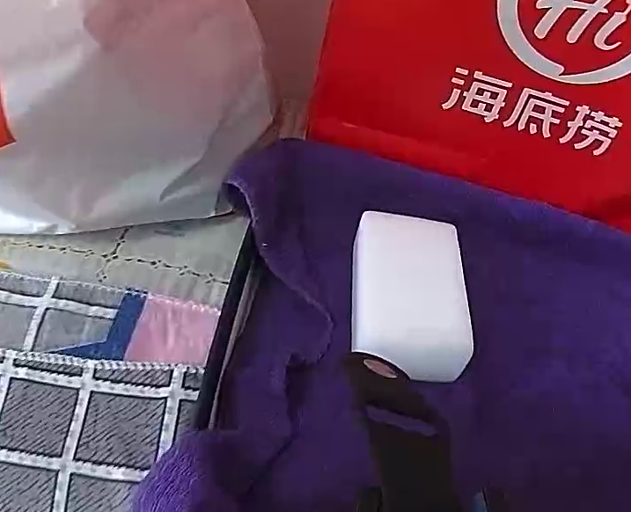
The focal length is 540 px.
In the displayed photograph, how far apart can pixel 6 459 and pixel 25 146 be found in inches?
5.03

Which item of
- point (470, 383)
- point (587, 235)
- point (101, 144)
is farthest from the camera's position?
point (587, 235)

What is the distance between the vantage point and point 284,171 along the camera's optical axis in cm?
27.5

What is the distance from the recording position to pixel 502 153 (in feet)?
0.931

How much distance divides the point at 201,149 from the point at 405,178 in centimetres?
10.9

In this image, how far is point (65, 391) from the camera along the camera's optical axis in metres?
0.219

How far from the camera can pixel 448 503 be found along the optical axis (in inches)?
4.22

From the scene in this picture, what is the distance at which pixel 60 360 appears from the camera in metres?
0.227

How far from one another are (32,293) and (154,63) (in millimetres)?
125

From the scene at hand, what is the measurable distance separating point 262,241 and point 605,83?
18.7 cm

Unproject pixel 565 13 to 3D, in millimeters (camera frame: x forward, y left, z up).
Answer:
(218, -108, 120)

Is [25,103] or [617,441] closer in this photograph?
[25,103]

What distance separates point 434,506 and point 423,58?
21.4 centimetres

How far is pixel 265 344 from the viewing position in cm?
23.3

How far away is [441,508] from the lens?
0.347 ft

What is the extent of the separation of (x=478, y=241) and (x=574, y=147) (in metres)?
0.077

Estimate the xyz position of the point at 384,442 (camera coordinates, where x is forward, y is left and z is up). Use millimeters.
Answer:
(122, -16, -44)

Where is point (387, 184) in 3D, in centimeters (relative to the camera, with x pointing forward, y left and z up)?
(29.1, -3.8, 3.9)

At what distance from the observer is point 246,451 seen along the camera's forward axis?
7.70 inches

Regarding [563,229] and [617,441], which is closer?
[617,441]

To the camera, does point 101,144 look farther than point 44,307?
No

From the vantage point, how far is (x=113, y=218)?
10.15 inches

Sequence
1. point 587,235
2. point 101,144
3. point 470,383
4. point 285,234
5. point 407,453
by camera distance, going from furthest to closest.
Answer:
point 587,235, point 285,234, point 470,383, point 101,144, point 407,453
